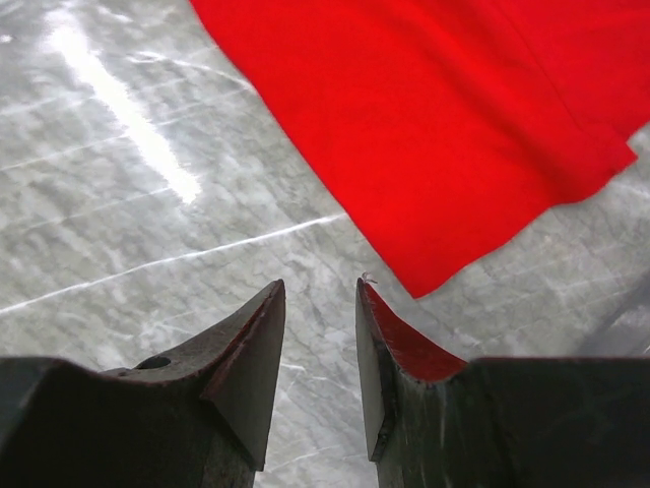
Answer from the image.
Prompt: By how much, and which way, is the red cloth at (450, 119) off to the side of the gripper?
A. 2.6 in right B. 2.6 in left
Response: A.

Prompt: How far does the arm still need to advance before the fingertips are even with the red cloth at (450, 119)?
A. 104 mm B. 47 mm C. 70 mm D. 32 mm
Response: A.

